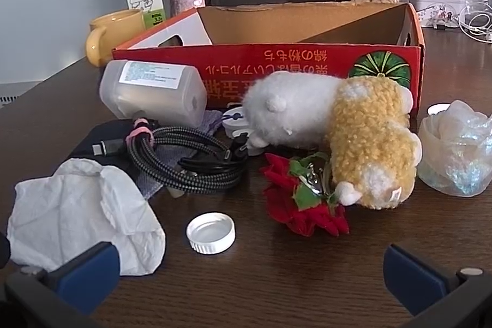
Tell me how far into the scene the white-and-yellow plush toy sits, measured from the camera.
(1) 42.9 centimeters
(2) 25.4 centimeters
2
Judging by the image, how wide do you think the white bottle cap is?
(1) 3.0 centimeters
(2) 1.5 centimeters
(3) 6.0 centimeters
1
Could you estimate how far the white bottle cap is from the camera?
(1) 11.8 centimeters
(2) 51.2 centimeters
(3) 24.5 centimeters
3
Camera distance of the crumpled white tissue?
(1) 23.7 centimeters
(2) 34.5 centimeters
1
